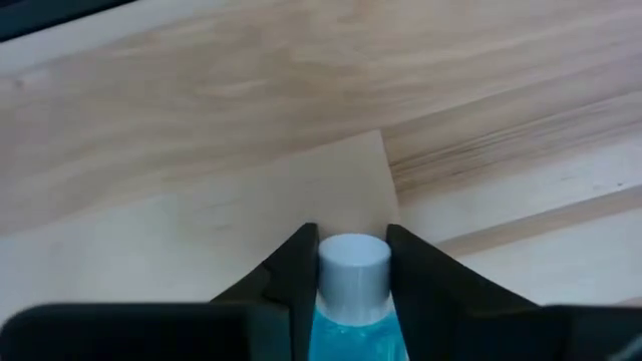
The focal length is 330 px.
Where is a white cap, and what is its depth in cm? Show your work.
Position in the image: (355, 304)
Edge pixels: (354, 234), (354, 325)
Apparent size = 325 − 234 = 91 px
Physical size ≈ 2.5 cm
Depth = focal length × physical size / apparent size = 330 × 2.5 / 91 = 9.1 cm
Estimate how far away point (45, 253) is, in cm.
9.6
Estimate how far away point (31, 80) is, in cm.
8.4
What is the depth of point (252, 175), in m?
0.092
